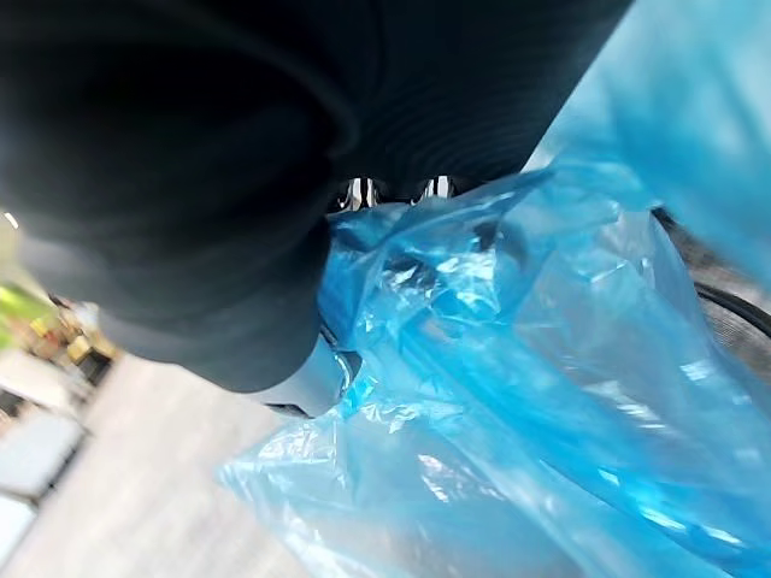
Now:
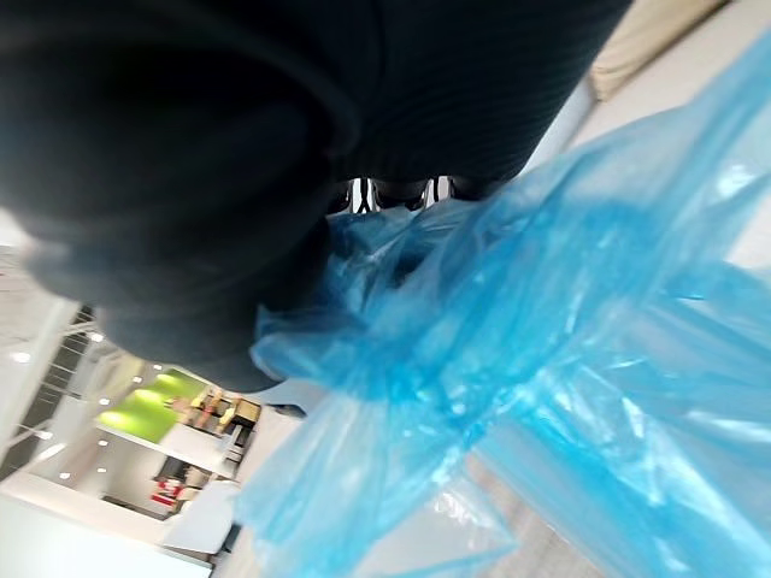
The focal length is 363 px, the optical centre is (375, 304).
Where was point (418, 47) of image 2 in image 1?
on the gripper
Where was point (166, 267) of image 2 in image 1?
on the gripper
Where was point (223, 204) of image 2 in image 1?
on the gripper
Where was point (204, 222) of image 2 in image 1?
on the gripper
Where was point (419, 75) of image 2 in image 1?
on the gripper
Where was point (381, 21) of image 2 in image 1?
on the gripper
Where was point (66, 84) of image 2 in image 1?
on the gripper
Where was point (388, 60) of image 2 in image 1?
on the gripper
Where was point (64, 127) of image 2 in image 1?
on the gripper
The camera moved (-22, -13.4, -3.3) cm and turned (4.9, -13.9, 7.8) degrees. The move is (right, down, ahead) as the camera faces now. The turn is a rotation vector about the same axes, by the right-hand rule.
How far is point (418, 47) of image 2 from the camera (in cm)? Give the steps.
Match in image 1: it moves with the camera, so can't triangulate
Depth: about 4.7 cm
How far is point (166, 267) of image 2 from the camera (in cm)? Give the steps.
Match in image 1: it moves with the camera, so can't triangulate
Depth: about 5.5 cm
